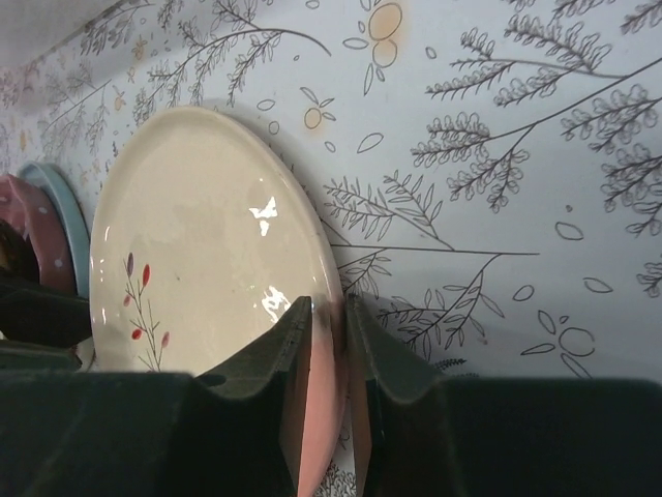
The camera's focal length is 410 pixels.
### Tell me if the spot at pixel (345, 408) is farther away than the spot at pixel (97, 298).
no

### Tell me if the spot at pixel (374, 41) is farther away than the spot at pixel (576, 20).
yes

### Tell me if the spot at pixel (375, 37) is farther away than the spot at pixel (393, 344).
yes

### how far away is the spot at pixel (497, 194) from the camera in this shot
Round it.
Depth: 12 cm.

### how far between the spot at pixel (576, 20) and the spot at pixel (497, 194)
Round it.
It's about 5 cm.

### I want to know how far the spot at pixel (374, 41) is from the spot at pixel (393, 344). Round it.
About 10 cm, straight-line.

